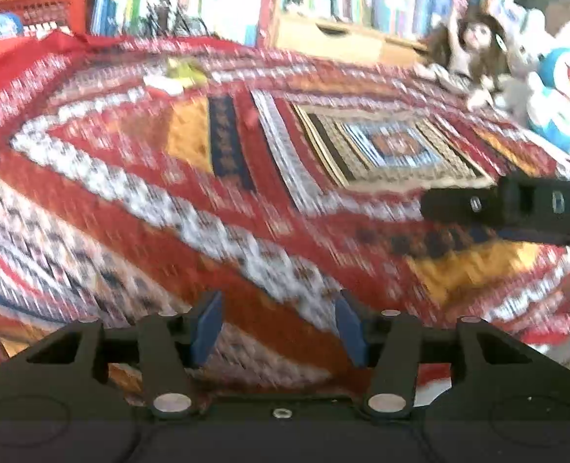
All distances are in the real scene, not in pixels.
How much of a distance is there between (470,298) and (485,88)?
22.71 inches

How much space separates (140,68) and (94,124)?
0.21 meters

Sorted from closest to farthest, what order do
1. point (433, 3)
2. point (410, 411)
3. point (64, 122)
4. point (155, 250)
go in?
point (410, 411) < point (155, 250) < point (64, 122) < point (433, 3)

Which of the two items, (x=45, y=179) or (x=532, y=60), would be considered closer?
(x=45, y=179)

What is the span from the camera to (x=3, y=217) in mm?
204

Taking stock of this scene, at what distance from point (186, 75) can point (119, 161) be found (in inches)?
9.89

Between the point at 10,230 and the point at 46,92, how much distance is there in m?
0.27

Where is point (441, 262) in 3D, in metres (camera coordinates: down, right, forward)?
(0.025, 0.120, 0.262)

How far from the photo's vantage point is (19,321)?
189 millimetres

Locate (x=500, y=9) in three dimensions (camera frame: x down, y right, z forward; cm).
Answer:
(-54.6, 54.6, 67.6)

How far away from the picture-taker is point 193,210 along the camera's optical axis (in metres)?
0.25

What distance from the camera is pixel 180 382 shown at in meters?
0.07

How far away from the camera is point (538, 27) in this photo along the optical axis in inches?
25.93

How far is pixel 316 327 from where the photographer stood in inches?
9.98

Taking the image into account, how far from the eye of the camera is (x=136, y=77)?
17.56 inches

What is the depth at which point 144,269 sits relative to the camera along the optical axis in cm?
20.5

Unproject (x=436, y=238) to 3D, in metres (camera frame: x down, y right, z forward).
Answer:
(0.007, 0.122, 0.276)

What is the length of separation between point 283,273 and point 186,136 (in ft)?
0.59

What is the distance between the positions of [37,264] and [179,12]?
623 millimetres

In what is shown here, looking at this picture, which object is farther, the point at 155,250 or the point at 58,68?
the point at 58,68

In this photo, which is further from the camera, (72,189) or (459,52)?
(459,52)

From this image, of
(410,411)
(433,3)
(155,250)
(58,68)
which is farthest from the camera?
(433,3)

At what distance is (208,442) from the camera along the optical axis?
5.1cm
